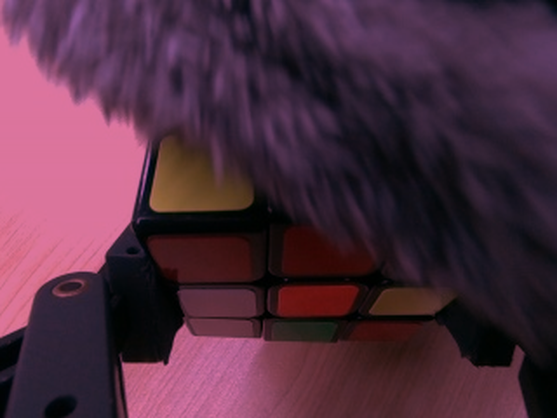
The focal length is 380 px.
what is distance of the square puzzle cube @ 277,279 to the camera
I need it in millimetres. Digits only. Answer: 74
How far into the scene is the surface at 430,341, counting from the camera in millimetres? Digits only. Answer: 129
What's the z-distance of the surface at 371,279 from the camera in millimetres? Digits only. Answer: 75
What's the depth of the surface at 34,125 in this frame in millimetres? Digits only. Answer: 238
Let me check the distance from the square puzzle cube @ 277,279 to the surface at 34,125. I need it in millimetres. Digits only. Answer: 239
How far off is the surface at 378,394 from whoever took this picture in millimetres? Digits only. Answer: 123
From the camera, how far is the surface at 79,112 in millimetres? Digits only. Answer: 237
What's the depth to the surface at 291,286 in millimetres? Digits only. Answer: 74
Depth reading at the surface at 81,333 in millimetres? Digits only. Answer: 57
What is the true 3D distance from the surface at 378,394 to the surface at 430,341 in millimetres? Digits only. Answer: 25
